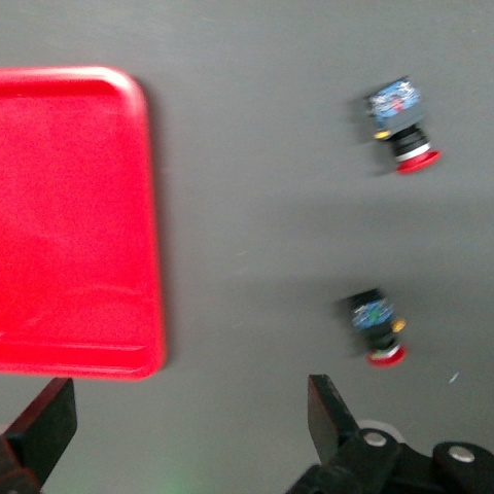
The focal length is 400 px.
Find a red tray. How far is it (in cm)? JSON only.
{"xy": [31, 216], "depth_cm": 43.2}
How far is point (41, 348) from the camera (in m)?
0.49
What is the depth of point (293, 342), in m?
0.45
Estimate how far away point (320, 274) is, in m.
0.42
